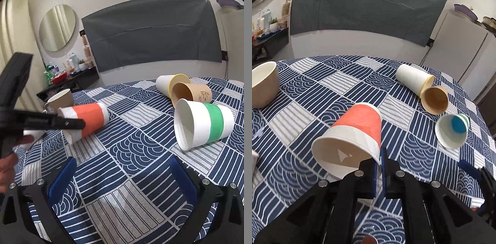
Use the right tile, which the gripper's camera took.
Under 7 inches from the camera, the brown cup @ (435, 101)?
Answer: no
How far is the white yellow-rimmed cup @ (414, 79) from me, looking through this camera? [inches]
Answer: 10.3 inches
nearer the camera? the surface at (340, 217) or the blue patterned cloth @ (333, 82)
Answer: the surface at (340, 217)
